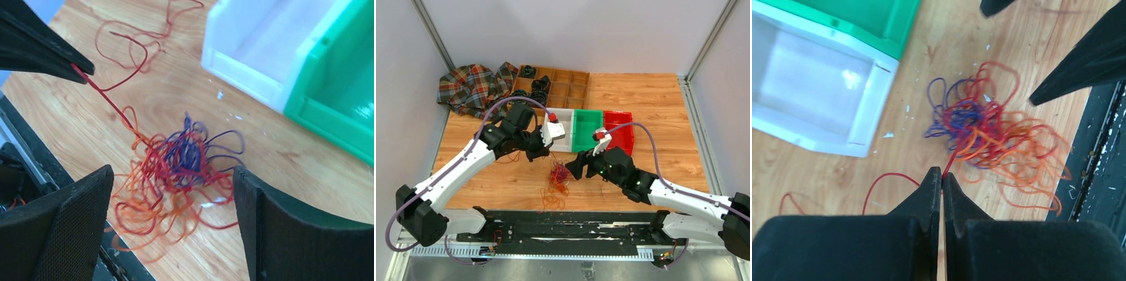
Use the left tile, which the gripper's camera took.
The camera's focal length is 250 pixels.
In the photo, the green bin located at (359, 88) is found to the right of the gripper.
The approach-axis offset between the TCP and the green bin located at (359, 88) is 0.128m.
